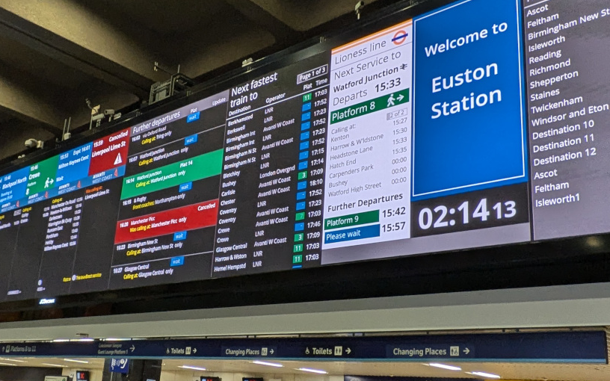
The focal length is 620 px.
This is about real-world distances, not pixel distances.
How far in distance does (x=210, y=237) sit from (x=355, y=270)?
1.59 m

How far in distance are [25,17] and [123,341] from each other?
14.6 ft

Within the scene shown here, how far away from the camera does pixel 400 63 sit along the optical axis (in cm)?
474

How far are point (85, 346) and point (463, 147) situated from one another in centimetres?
710

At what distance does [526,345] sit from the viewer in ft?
16.6

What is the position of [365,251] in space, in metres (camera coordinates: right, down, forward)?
(0.43, 0.43, 4.33)

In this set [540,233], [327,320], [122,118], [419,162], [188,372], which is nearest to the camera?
[540,233]

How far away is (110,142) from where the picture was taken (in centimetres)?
705

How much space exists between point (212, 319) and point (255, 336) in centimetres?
123

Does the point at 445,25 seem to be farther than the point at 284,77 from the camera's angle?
No

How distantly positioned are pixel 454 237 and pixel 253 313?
245 cm

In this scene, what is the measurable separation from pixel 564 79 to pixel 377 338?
3414mm

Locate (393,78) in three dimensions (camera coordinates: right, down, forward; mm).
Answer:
(670, -850, 4737)

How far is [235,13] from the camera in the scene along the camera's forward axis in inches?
301

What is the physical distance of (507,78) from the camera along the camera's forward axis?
4.07 metres

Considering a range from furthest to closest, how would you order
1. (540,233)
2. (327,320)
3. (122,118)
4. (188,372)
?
(188,372) > (122,118) > (327,320) > (540,233)

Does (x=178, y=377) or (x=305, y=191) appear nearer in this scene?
(x=305, y=191)

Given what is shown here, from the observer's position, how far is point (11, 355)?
10.2 m

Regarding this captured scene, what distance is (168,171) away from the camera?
20.2ft

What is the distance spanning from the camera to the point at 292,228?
16.0 ft

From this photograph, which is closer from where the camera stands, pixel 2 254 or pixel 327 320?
pixel 327 320

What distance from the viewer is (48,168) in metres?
7.72

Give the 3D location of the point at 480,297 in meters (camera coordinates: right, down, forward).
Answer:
(1.23, 0.75, 4.35)
